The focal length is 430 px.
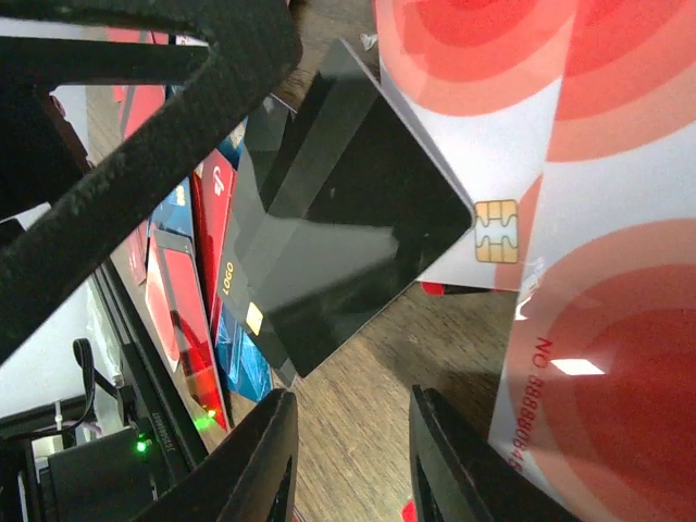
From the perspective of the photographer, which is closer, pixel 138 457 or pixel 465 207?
pixel 465 207

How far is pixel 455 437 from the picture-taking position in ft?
0.227

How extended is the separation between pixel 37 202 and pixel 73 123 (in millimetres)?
370

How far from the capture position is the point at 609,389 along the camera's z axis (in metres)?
0.065

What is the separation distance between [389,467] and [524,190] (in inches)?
3.08

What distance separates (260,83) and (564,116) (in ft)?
0.160

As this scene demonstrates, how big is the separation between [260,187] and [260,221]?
11 millimetres

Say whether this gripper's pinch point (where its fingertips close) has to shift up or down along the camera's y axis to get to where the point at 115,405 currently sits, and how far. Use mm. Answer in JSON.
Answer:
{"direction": "down", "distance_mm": 83}

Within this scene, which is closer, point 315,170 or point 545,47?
point 545,47

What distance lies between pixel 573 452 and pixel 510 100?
0.197 ft

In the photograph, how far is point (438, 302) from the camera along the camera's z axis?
0.295 feet

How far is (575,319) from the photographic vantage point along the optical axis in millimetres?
67

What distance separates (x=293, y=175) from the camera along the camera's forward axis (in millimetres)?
121

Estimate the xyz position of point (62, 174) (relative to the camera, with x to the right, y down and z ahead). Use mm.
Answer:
(-83, -25, 123)

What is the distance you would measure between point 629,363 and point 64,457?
304 mm

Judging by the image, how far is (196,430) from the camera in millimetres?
262

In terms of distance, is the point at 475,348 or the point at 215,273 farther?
the point at 215,273

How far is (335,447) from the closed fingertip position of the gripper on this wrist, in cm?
4.1

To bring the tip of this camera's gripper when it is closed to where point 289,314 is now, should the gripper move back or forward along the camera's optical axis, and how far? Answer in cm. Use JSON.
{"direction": "forward", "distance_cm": 4.1}

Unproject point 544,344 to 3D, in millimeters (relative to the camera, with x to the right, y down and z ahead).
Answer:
(34, 14, 72)

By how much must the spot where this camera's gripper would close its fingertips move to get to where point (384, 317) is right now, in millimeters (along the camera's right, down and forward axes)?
(8, -21, 9)

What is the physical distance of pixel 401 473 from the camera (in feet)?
0.350

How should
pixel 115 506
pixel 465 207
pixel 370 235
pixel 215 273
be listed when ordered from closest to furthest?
pixel 465 207 → pixel 370 235 → pixel 215 273 → pixel 115 506

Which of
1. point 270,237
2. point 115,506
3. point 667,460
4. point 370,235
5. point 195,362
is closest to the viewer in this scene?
point 667,460

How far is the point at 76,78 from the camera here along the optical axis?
11.7cm

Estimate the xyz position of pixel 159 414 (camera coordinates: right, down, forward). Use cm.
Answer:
(-12.6, 10.4, 28.4)

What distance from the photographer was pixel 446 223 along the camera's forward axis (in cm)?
8.4
